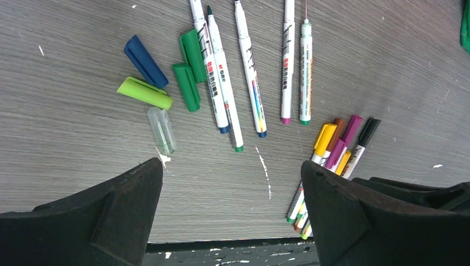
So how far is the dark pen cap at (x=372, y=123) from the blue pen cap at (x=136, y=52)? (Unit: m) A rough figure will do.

around 0.29 metres

